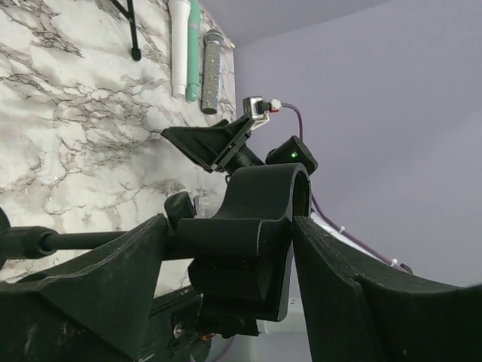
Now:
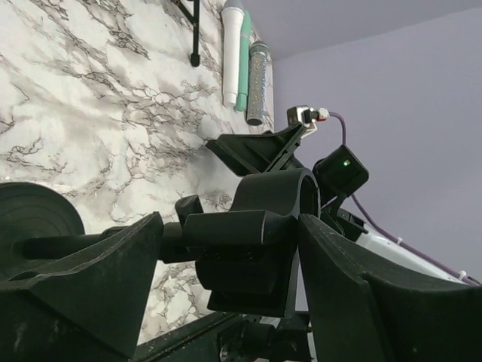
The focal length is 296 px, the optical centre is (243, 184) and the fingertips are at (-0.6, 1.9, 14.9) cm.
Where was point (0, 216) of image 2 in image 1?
out of view
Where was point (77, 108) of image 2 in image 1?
[1, 110]
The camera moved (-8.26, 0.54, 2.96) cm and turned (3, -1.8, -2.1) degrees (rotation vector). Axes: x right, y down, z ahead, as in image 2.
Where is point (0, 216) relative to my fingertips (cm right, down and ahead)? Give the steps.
Same point in image 1: out of view, so can't triangulate
Estimated depth: about 22.5 cm
Right of the camera: about -18.7 cm
Down from the camera: about 2.4 cm
From the fingertips = (right, down, depth) - fingertips = (-18.7, 2.4, 22.5) - (-0.6, 1.9, 14.9) = (-18.1, 0.5, 7.6) cm
If I closed now, would that point be between the fingertips? no
